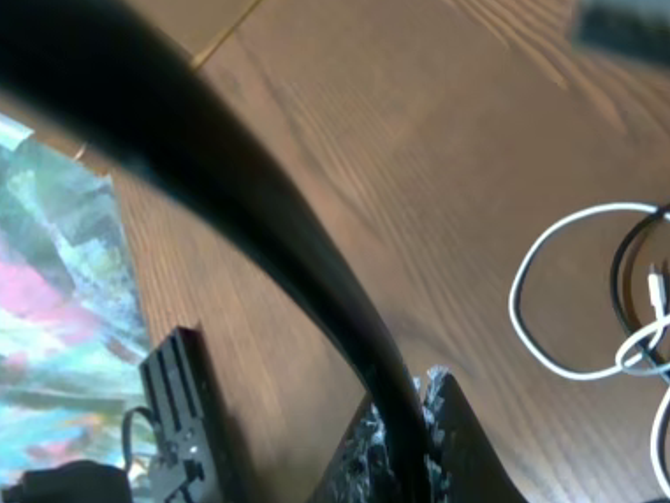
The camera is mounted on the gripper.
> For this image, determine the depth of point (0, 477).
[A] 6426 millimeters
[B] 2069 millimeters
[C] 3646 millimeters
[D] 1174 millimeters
D
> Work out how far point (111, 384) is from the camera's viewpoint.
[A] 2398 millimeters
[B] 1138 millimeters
B
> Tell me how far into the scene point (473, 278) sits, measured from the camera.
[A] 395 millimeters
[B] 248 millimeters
A
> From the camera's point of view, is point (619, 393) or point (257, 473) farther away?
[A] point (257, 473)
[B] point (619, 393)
A
